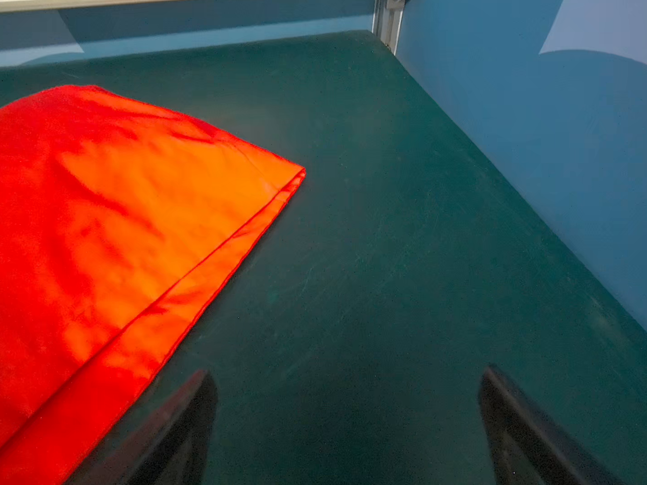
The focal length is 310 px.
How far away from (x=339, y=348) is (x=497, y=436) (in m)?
0.118

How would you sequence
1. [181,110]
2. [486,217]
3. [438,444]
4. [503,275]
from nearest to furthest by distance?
[438,444] < [503,275] < [486,217] < [181,110]

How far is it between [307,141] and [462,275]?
0.177 metres

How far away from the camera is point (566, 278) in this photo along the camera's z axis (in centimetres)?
21.7

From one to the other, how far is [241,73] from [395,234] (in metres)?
0.266

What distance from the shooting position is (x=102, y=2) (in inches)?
11.70

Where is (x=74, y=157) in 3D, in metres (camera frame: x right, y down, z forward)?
(-0.161, -0.053, 0.203)

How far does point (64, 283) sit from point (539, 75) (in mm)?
372

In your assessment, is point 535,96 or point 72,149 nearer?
point 72,149

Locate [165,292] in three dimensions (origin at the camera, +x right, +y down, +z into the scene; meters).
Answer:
(-0.098, 0.028, 0.202)

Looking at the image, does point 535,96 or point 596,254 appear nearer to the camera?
point 596,254

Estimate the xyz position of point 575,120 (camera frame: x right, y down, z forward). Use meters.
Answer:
(0.200, -0.091, 0.223)

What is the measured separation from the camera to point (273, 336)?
0.194 metres

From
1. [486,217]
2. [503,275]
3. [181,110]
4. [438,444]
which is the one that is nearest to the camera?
[438,444]

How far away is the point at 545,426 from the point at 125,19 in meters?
0.492

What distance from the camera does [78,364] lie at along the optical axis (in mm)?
177

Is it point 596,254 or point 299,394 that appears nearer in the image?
point 299,394

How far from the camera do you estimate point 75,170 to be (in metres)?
0.201

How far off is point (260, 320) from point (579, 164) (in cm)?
26.4

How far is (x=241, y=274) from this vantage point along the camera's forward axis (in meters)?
0.215

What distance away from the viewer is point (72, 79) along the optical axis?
0.339 metres

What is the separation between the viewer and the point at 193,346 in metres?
0.191

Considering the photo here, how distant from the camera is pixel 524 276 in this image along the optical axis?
0.217 metres
